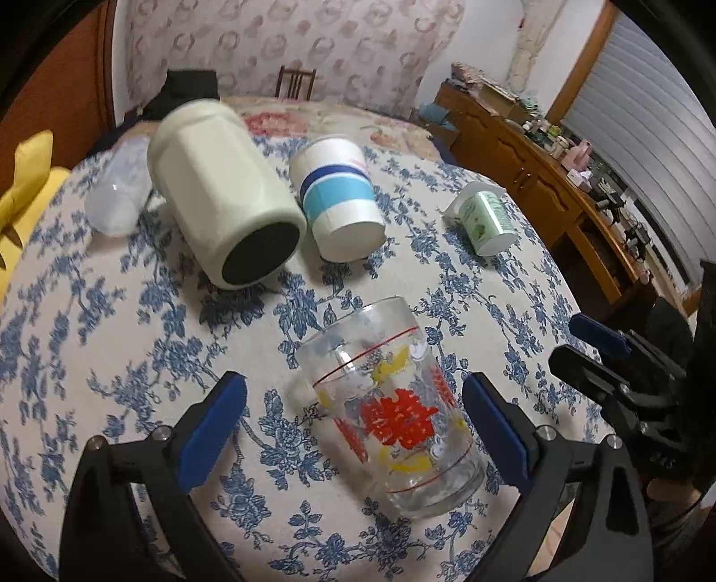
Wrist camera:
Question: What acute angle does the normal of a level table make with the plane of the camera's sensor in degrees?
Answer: 52

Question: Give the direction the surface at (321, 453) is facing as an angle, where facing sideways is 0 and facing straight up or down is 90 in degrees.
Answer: 90

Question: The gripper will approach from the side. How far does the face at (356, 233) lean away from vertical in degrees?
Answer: 1

